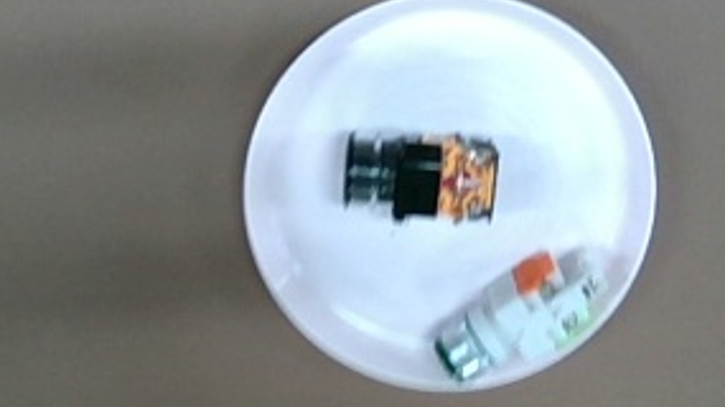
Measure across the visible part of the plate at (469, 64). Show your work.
True size ~ 18.6 cm
Edge pixels: (245, 190), (655, 190)
Apparent size = 655 - 245 = 410 px
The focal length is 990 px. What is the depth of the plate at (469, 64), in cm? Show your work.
Depth = focal length * true size / apparent size = 990 * 18.6 / 410 = 44.9 cm
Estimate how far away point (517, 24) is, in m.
0.43
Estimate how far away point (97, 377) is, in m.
0.48
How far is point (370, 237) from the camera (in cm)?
46.0
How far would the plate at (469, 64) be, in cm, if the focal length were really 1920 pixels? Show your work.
Depth = focal length * true size / apparent size = 1920 * 18.6 / 410 = 87.1 cm
